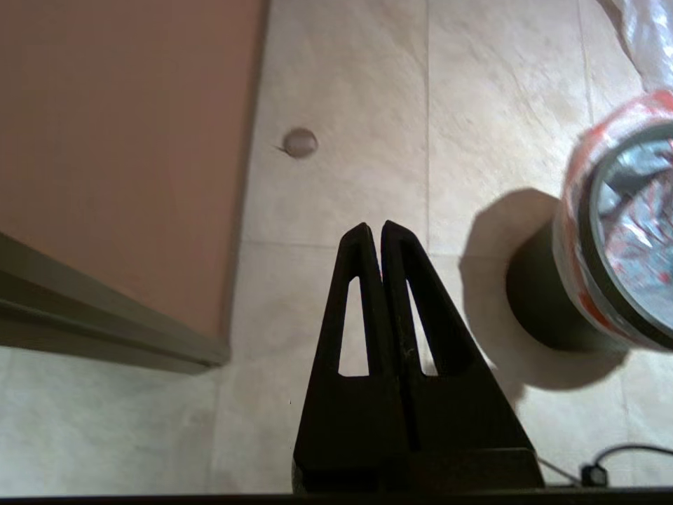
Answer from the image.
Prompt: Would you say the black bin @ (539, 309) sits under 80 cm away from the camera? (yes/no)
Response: yes

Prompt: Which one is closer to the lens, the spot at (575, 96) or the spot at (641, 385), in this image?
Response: the spot at (641, 385)

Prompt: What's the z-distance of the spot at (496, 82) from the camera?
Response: 85.2 cm

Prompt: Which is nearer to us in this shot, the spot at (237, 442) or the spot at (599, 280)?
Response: the spot at (599, 280)

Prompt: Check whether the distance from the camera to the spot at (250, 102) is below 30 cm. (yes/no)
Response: no

